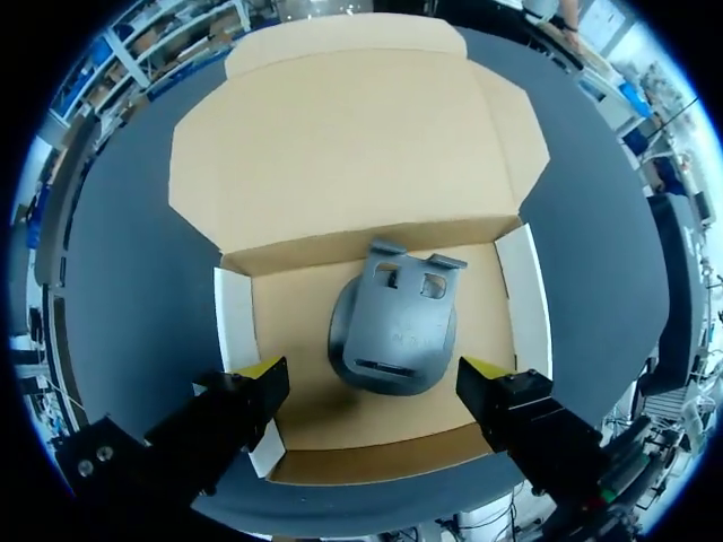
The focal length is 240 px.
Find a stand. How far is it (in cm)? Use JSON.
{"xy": [393, 329], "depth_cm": 14.2}
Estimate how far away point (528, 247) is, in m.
0.134
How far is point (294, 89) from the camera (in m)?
0.112
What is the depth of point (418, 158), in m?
0.128
